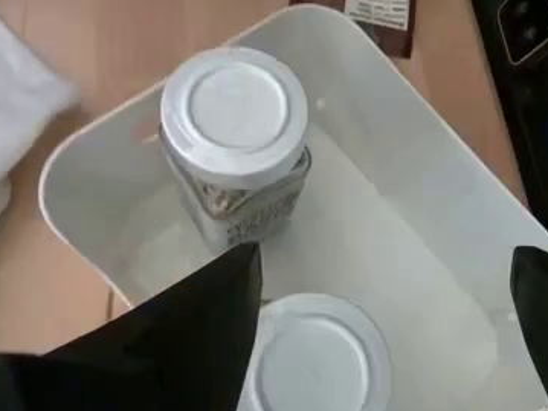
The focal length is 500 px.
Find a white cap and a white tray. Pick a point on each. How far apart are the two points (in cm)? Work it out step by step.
White cap: at (235, 103), depth ~ 15.3 cm
White tray: at (402, 236), depth ~ 27.0 cm
Gap in the image plane ~ 8.7 cm
Depth gap = 27.0 - 15.3 = 11.7 cm
Distance = sqrt(gap in the image plane**2 + depth gap**2) = sqrt(8.7**2 + 11.7**2) = 14.6 cm
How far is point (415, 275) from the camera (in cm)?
26.5
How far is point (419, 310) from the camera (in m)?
0.260
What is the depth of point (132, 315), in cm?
7.1
